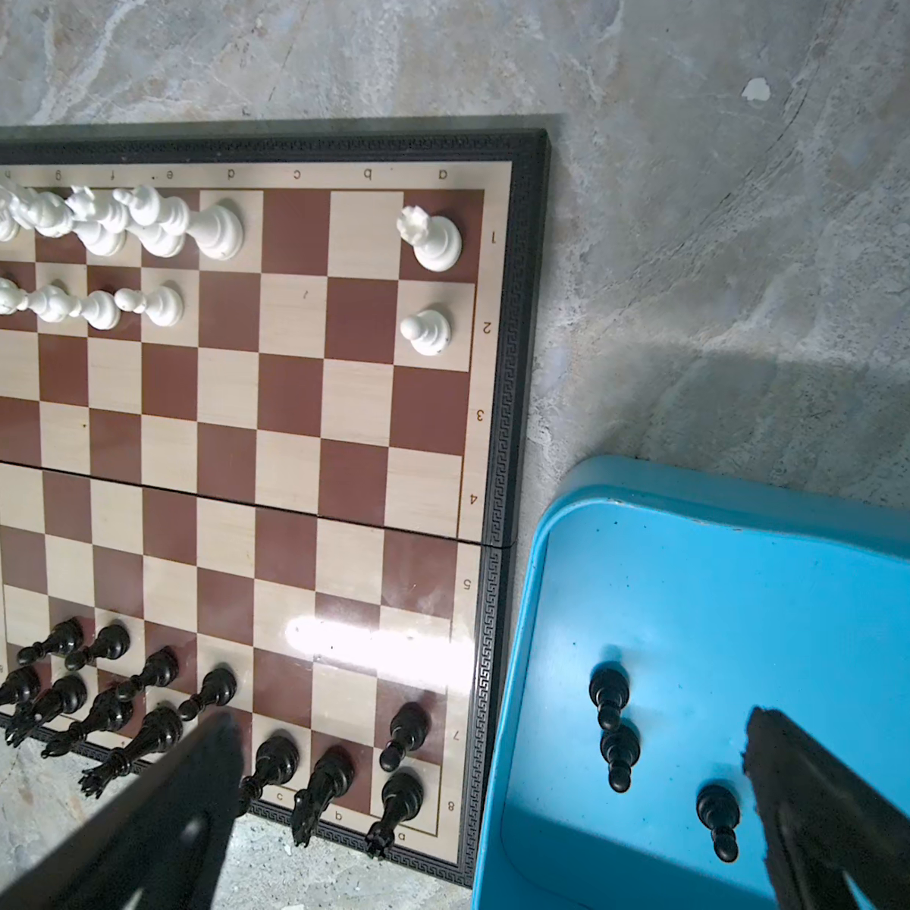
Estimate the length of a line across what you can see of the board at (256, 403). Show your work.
True size ≈ 28.5 cm
Edge pixels: (251, 138), (265, 815)
Size in the image = √((265 − 251)² + (815 − 138)²) = 677 px
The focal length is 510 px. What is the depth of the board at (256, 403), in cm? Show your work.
Distance from the camera = focal length × true size / size in the image = 510 × 28.5 / 677 = 21.5 cm
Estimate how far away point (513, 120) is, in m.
0.196
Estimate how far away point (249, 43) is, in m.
0.220
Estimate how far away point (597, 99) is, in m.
0.188
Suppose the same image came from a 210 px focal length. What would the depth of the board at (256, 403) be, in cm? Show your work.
Distance from the camera = focal length × true size / size in the image = 210 × 28.5 / 677 = 8.8 cm
